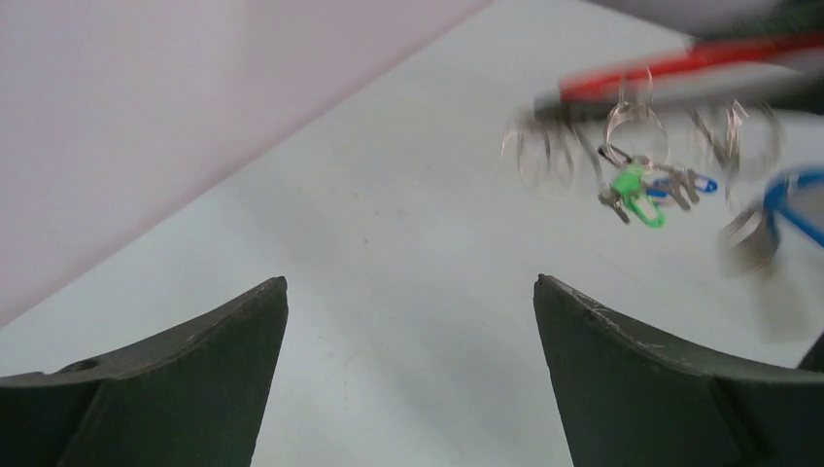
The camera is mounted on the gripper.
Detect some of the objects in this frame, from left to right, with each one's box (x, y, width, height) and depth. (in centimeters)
green carabiner clip: [611, 163, 54, 66]; 53.0 cm
blue carabiner clip: [647, 174, 71, 31]; 51.8 cm
metal key ring: [719, 200, 61, 75]; 46.4 cm

